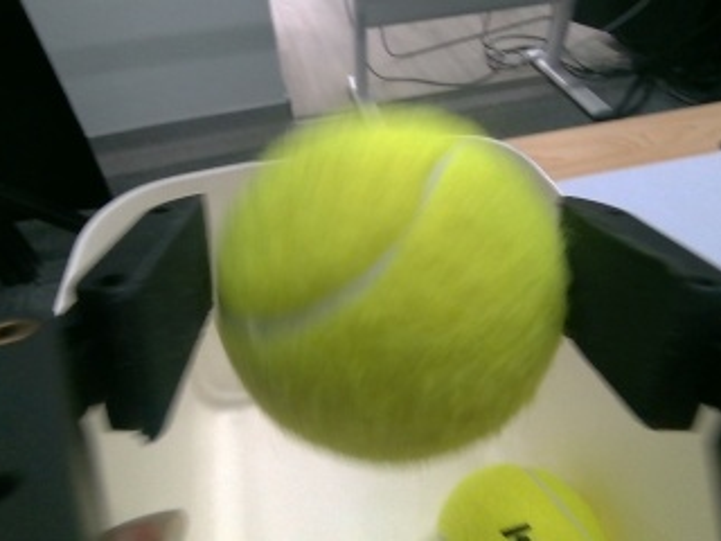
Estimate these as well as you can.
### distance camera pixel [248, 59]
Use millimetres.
Close to 1581 mm.

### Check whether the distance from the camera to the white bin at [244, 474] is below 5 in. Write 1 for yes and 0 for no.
0

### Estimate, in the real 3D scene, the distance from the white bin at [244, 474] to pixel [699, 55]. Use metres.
They're about 1.952 m apart.

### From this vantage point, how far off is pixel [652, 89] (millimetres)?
The camera is 1824 mm from pixel [652, 89].

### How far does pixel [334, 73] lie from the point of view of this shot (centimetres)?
About 203.6 cm.

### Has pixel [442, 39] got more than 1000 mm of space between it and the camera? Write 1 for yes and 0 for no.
1

